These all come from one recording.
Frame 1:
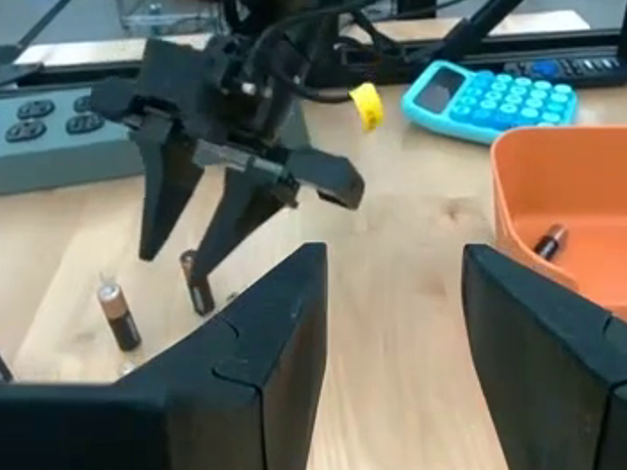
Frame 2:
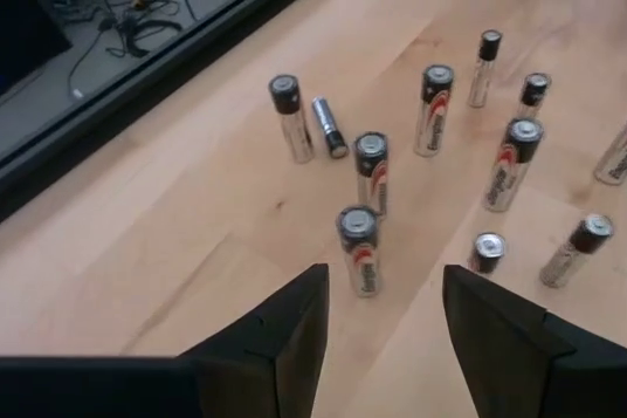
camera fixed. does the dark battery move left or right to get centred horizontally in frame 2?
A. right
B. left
B
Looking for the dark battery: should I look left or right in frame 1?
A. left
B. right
A
